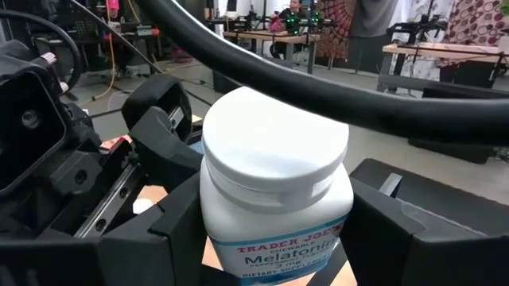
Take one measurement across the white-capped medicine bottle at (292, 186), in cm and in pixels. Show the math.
Physical size ≈ 4.9 cm
Edges: (200, 186), (351, 186)
Size in the image = 351 − 200 = 151 px
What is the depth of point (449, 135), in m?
0.049
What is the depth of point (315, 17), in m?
3.693
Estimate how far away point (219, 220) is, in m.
0.077
